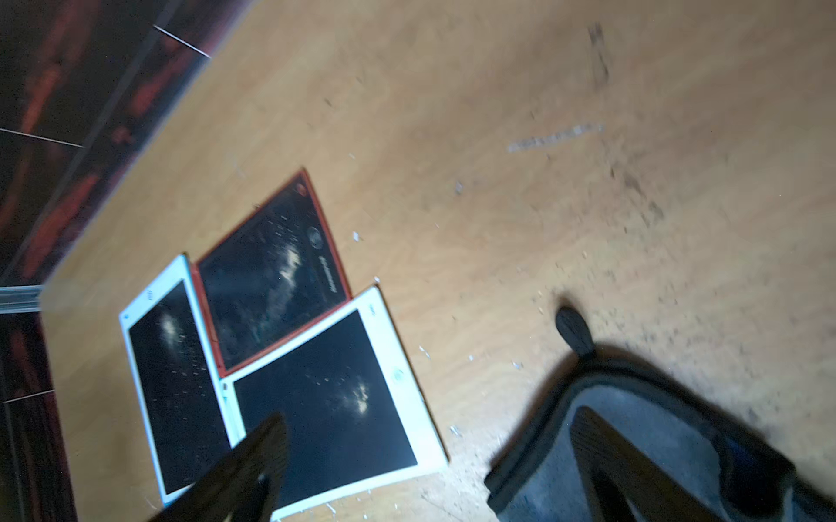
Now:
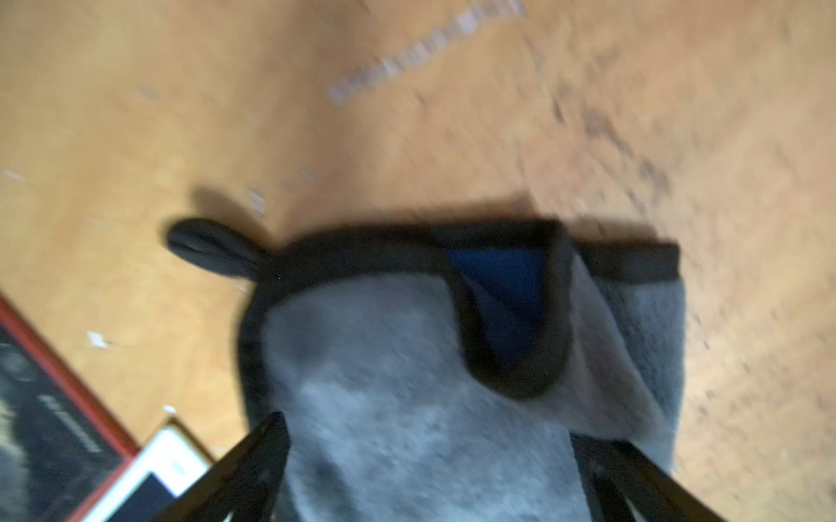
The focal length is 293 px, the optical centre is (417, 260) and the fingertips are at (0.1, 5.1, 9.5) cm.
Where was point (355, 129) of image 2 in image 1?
[514, 164]
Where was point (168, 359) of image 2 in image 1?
[386, 253]
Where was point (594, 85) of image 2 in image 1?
[632, 165]
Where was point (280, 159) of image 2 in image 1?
[476, 171]
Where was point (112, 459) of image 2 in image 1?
[340, 297]
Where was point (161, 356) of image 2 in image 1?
[383, 250]
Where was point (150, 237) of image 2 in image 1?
[401, 193]
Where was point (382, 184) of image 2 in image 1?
[521, 189]
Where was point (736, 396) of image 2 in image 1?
[691, 335]
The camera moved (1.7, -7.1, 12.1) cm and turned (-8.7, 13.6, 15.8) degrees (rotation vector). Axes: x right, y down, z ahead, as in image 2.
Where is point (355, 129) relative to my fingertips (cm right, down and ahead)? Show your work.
Same point in image 1: (514, 164)
Lens distortion: small
With the camera's turn undone = (514, 164) rotated by (8.7, -13.6, -15.8) degrees = (410, 103)
Disparity in x = 410 - 355 = 55 px
Pixels from centre = 410 - 417 = -7 px
Depth = (focal length · move right - pixels from centre · move ahead) / disparity = (293 · 1.7 - (-7) · 12.1) / 55 = (498.1 - (-84.7)) / 55 = 582.8 / 55 = 10.6 cm
Right of the camera ≈ -2.3 cm
Down from the camera ≈ -4.4 cm
Offset = (right, down, depth) - fingertips = (-2.3, -4.4, 10.6) - (0.1, 5.1, 9.5) = (-2.4, -9.5, 1.1) cm
Would closing now pinch that exact spot? no
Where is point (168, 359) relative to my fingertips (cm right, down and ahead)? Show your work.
Same point in image 1: (386, 253)
Lens distortion: small
With the camera's turn undone = (386, 253) rotated by (8.7, -13.6, -15.8) degrees = (305, 226)
Disparity in x = 305 - 168 = 137 px
Pixels from centre = 305 - 417 = -112 px
Depth = (focal length · move right - pixels from centre · move ahead) / disparity = (293 · 1.7 - (-112) · 12.1) / 137 = (498.1 - (-1355.2)) / 137 = 1853.3 / 137 = 13.5 cm
Right of the camera ≈ -11.5 cm
Down from the camera ≈ 4.3 cm
Offset = (right, down, depth) - fingertips = (-11.5, 4.3, 13.5) - (0.1, 5.1, 9.5) = (-11.6, -0.8, 4.0) cm
Would closing now pinch that exact spot? no
